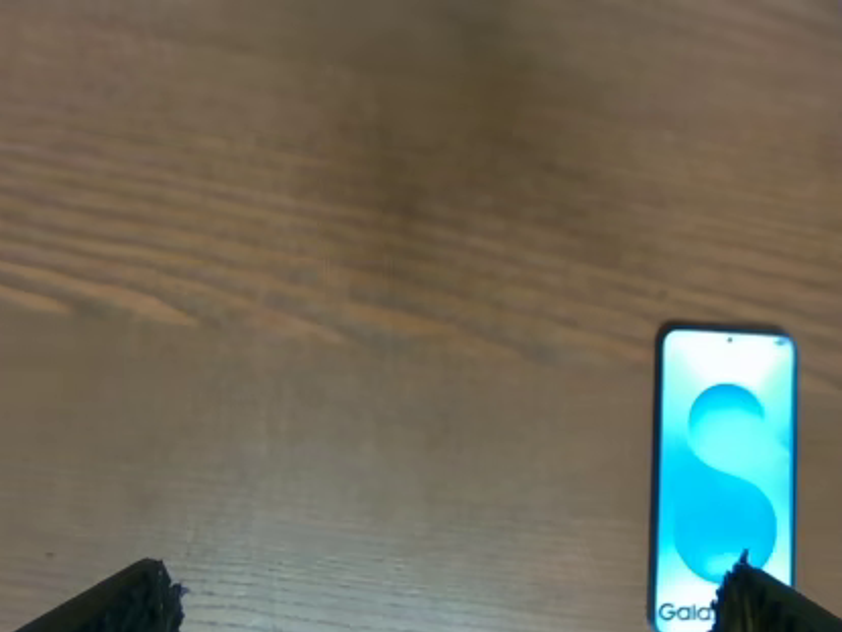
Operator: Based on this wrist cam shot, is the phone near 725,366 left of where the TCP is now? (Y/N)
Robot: N
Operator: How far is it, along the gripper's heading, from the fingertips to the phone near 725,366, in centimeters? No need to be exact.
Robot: 24
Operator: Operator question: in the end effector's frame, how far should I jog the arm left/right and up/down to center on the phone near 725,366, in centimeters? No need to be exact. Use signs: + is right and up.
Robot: 14, -8
